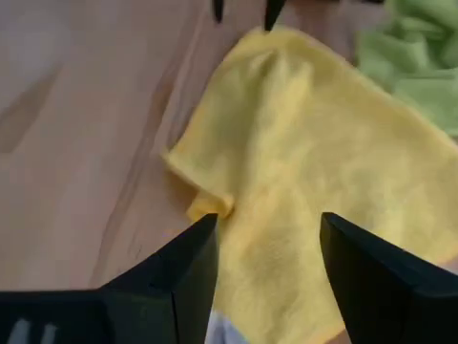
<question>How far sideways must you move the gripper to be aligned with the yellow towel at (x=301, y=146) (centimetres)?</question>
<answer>right: 3.6</answer>
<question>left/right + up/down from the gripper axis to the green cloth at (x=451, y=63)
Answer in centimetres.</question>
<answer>right: 21.2; up: 5.1</answer>
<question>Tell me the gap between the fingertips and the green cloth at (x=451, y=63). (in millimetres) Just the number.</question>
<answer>329</answer>
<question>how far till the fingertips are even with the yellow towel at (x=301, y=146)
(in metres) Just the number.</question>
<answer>0.132</answer>
